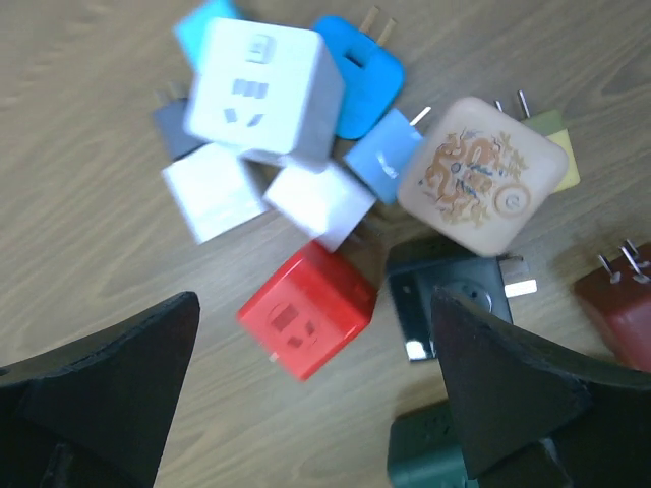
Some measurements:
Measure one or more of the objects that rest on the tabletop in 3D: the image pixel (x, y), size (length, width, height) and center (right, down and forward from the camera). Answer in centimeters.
1. red power adapter: [316, 303], [6.0, 5.5, 6.0], [-0.7, 3.4, 25.2] cm

